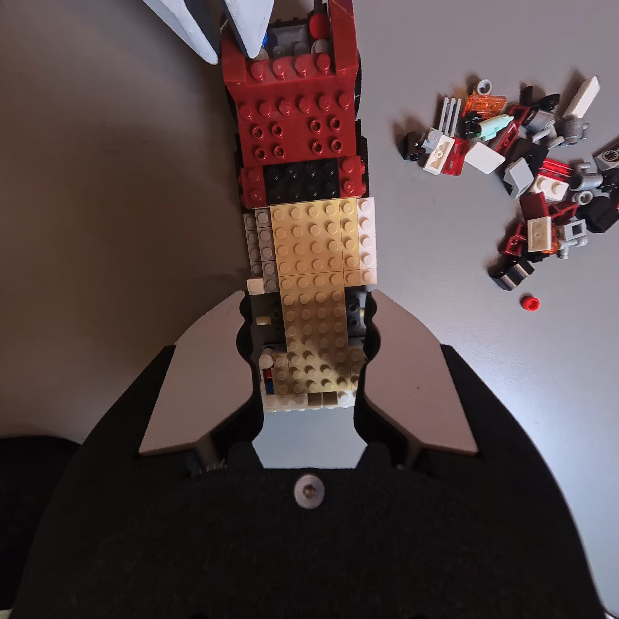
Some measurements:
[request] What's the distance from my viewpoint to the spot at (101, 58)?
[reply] 126 millimetres
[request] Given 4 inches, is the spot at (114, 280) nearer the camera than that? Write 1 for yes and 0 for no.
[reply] 0
